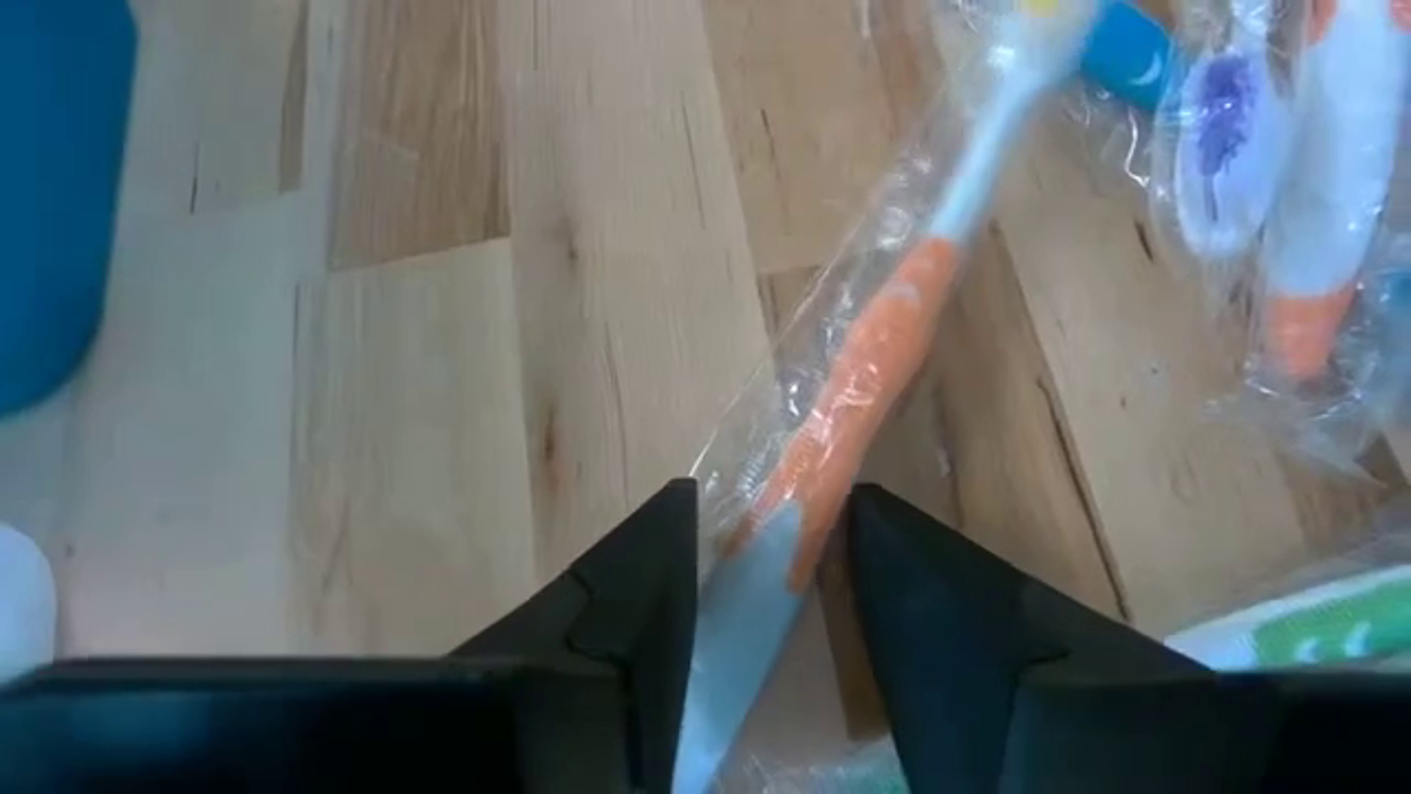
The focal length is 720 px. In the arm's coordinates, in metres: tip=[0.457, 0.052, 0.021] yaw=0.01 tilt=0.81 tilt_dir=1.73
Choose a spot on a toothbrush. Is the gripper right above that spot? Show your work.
Toothbrush: pixel (1354, 62)
Going straight down, the gripper lands at: (775, 527)
Gap right in the picture ~ 0.097 m
Gap up in the picture ~ 0.068 m
Picture right, in the arm's axes = (cos(yaw), sin(yaw)) = (cos(0.01), sin(0.01)) = (1.000, 0.010)
Picture up, in the arm's axes = (-sin(yaw), cos(yaw)) = (-0.010, 1.000)
Move = gap right * picture right + gap up * picture up = 0.097 * (1.000, 0.010) + 0.068 * (-0.010, 1.000) = (0.096, 0.069) m
Target = tip + move = (0.457, 0.052) + (0.096, 0.069) = (0.553, 0.121) m
Length of the move = sqrt(0.096**2 + 0.069**2) = 0.118 m
Lined up (within 0.02 m)? 0.118 >= 0.02, so no
